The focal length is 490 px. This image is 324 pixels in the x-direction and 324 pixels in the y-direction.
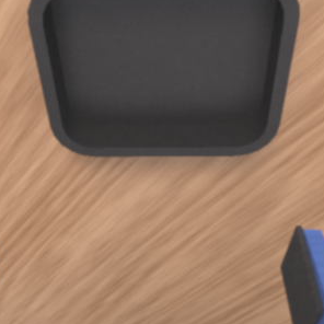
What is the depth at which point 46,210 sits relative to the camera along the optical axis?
10.54 inches

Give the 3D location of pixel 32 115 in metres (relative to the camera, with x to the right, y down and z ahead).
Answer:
(-0.059, -0.021, 0.223)

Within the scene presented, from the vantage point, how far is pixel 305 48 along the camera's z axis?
7.82 inches

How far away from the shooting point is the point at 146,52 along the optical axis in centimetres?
19.7

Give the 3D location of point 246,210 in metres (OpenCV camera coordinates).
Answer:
(0.045, 0.026, 0.266)

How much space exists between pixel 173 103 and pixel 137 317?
188 millimetres

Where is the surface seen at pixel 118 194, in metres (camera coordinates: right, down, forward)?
(-0.023, 0.017, 0.258)

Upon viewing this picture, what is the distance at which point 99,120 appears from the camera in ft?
0.725

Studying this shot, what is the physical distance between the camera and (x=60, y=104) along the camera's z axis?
0.200m

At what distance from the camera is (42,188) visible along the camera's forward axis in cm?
25.6

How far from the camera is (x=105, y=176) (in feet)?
0.818

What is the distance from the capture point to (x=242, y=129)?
8.53 inches

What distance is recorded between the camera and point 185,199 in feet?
0.854
